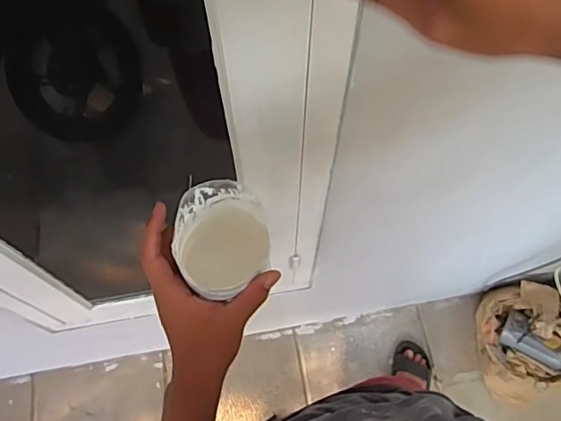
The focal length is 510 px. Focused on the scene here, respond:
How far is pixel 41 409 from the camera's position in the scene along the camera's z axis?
64.40 inches

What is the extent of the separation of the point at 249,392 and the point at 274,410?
9.3 cm

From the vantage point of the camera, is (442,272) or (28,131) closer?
(442,272)

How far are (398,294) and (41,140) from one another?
1.381 metres

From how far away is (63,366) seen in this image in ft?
5.537

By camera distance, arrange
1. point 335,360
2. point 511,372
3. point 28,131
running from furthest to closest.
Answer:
point 28,131 → point 335,360 → point 511,372

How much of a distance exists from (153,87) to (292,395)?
1292mm

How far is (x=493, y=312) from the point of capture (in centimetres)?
155.5

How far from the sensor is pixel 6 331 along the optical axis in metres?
1.626

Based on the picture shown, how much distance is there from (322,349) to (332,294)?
179 millimetres

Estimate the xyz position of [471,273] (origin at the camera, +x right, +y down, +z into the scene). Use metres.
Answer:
(0.608, 0.199, 1.636)

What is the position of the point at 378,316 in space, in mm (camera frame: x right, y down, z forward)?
(323, 348, 1702)

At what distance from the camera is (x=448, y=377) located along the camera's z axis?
1.615 m

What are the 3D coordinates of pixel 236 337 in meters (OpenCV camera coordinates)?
(-0.039, 0.114, 0.467)

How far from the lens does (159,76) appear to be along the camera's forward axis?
2.071 m

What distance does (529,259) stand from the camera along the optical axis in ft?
5.023

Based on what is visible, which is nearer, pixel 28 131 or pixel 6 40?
pixel 6 40

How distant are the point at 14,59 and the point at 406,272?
57.79 inches

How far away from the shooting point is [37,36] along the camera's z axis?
5.681 ft

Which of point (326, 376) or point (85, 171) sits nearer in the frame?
point (326, 376)

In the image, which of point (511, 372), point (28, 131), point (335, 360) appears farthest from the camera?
point (28, 131)

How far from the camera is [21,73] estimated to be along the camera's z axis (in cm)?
172.8

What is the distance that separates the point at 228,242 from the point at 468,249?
1304mm
